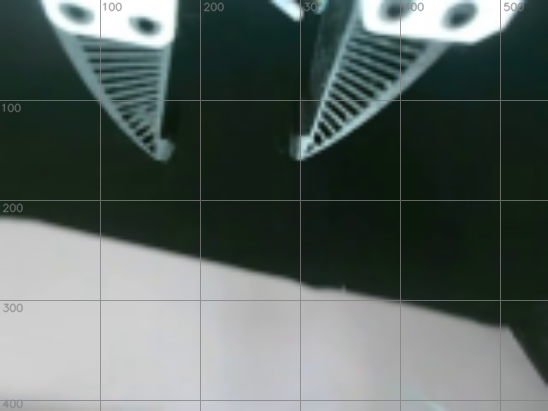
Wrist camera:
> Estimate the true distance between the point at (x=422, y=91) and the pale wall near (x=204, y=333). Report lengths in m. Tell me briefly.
Somewhere around 0.37 m.
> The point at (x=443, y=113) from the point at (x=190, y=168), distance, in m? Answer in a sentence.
My estimate is 0.30 m.
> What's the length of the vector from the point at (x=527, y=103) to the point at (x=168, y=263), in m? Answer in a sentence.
I'd say 0.48 m.
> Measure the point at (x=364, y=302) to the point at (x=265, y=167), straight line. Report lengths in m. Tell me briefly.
About 0.27 m apart.
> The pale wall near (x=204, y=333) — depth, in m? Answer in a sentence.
It's about 0.43 m away.
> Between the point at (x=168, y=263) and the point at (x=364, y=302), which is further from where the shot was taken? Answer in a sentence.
The point at (x=364, y=302) is further away.
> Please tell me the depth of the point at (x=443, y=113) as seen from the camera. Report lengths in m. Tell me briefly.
0.46 m or so.
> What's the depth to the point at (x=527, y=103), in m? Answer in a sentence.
I'd estimate 0.46 m.
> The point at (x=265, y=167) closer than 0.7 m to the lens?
yes
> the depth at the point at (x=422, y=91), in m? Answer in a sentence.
It's roughly 0.44 m from the lens.
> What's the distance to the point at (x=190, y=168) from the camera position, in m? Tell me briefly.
Around 0.45 m.
